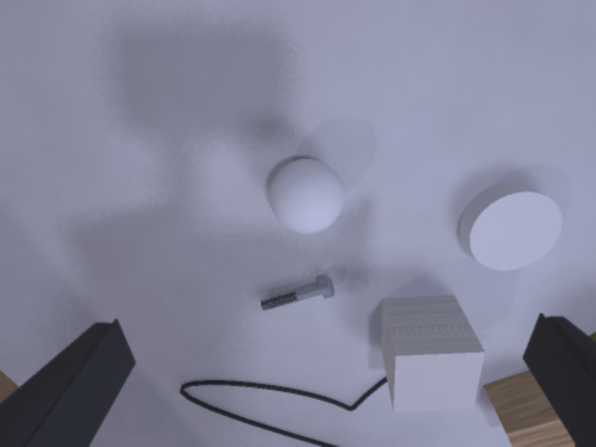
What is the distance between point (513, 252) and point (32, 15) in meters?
0.303

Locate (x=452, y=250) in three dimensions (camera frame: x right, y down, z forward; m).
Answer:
(0.109, 0.019, 0.231)

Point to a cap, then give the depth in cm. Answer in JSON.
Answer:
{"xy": [510, 226], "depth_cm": 20.1}

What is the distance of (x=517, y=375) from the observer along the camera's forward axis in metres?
0.280

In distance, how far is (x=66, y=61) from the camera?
19.4 cm

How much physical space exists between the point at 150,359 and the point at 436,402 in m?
0.230

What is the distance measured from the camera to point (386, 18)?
0.565 ft

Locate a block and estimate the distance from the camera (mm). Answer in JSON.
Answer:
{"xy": [527, 412], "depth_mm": 255}

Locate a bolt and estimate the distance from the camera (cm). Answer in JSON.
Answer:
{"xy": [301, 294], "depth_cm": 24.3}

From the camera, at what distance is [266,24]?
0.585ft

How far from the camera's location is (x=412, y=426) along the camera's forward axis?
0.321 m

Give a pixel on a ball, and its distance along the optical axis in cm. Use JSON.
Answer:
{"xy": [307, 195], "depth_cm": 17.6}

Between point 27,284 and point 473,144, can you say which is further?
point 27,284

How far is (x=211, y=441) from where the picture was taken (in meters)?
0.348

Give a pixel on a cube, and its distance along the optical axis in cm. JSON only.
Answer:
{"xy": [430, 354], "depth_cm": 20.3}

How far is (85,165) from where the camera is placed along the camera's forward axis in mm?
221

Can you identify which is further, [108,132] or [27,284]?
[27,284]

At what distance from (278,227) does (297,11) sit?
0.413ft

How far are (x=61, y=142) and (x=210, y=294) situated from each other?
0.448 feet

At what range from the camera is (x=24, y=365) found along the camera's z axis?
310mm

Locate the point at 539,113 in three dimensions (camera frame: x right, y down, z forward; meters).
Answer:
(0.139, -0.063, 0.187)
